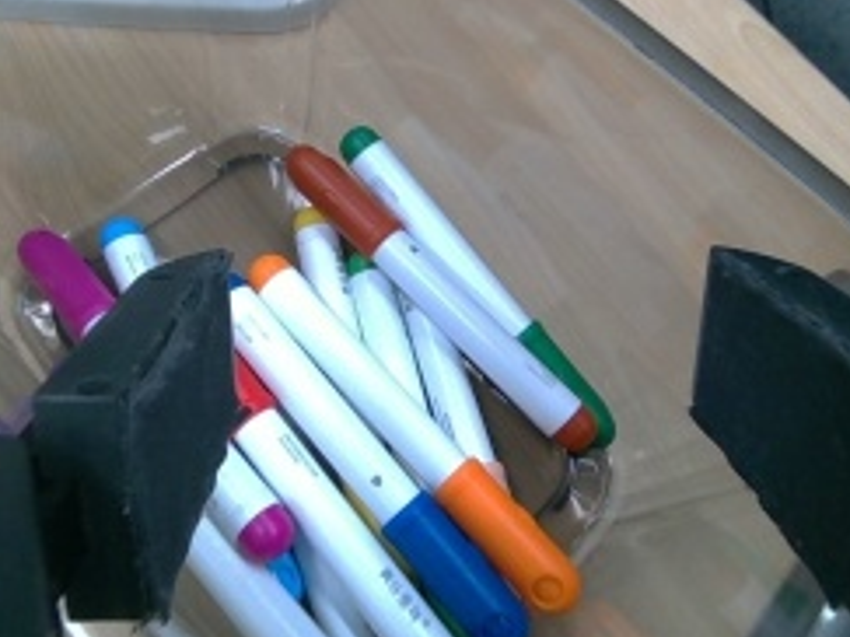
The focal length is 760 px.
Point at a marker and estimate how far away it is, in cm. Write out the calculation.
Location: (369, 225)
Edges: (292, 151), (589, 443)
Apparent size = √((589 − 292)² + (443 − 151)²) = 417 px
True size ≈ 13.6 cm
Depth = focal length × true size ÷ apparent size = 760 × 13.6 ÷ 417 = 24.8 cm
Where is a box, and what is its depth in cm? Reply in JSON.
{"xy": [610, 117], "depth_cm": 20.3}
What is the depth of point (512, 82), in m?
0.225
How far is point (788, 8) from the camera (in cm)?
141.2
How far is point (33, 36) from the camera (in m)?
0.305
